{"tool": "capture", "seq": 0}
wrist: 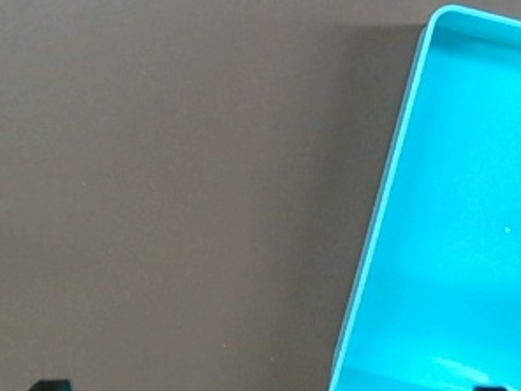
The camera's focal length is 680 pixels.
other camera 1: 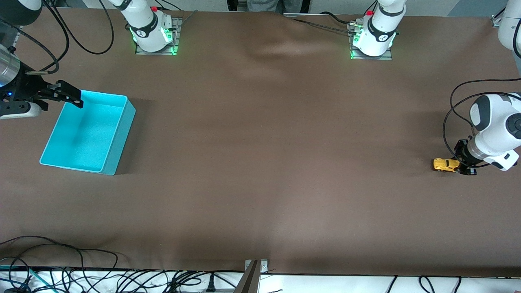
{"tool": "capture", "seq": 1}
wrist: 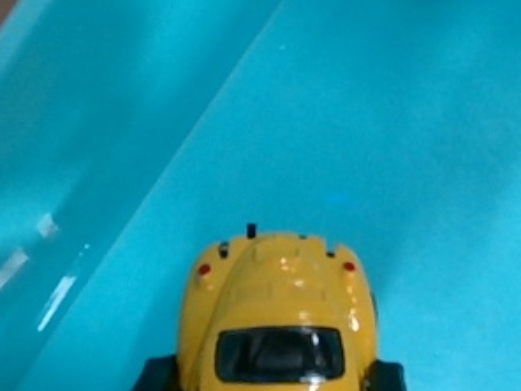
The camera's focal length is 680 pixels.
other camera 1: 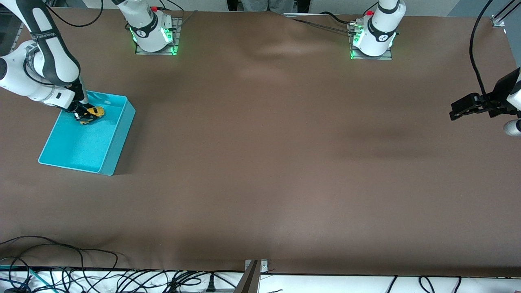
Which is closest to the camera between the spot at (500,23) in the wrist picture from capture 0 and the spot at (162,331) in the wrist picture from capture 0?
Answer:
spot at (500,23) in the wrist picture from capture 0
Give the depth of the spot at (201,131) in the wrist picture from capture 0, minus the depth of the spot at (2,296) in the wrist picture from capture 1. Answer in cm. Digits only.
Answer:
39.0
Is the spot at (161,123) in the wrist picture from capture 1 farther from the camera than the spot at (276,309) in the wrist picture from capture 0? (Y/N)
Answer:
N
